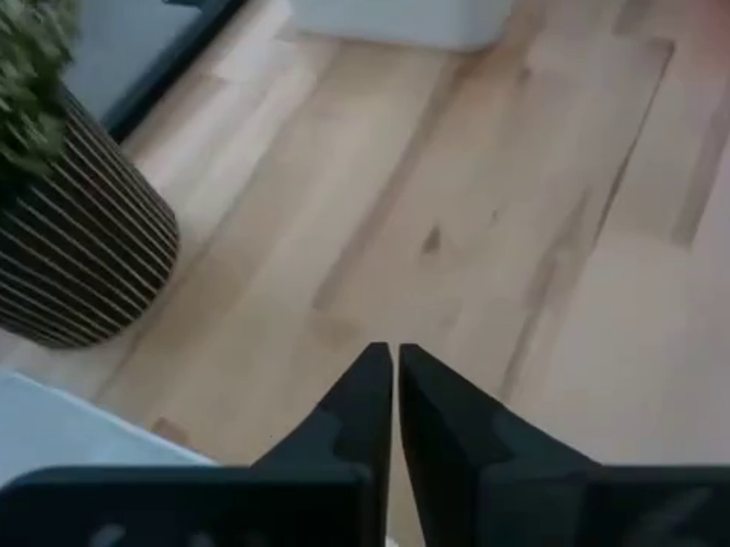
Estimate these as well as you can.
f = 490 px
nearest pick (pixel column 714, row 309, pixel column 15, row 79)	pixel column 15, row 79
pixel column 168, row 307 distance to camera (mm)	307
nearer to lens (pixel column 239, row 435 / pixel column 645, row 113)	pixel column 239, row 435
